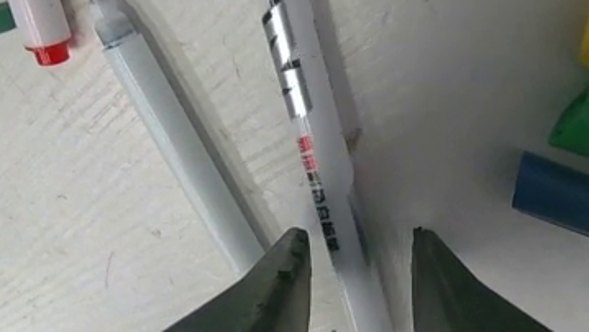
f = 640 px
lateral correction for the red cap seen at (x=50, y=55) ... left
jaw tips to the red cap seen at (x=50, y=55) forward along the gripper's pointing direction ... 2.4 centimetres
